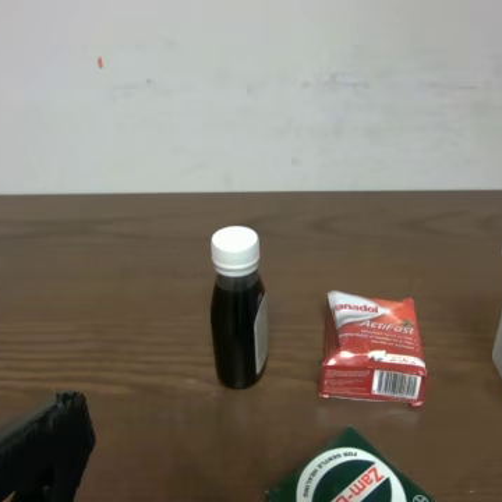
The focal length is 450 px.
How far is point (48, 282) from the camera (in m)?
0.438
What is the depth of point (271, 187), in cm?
61.7
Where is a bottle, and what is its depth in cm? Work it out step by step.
Location: (240, 293)
Opposite edges: (211, 307), (265, 307)
Size in pixels = 265 - 211 = 54 px
Physical size ≈ 3.5 cm
Distance = focal length · physical size / size in pixels = 450 · 3.5 / 54 = 29.2 cm
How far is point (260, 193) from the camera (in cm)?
62.0
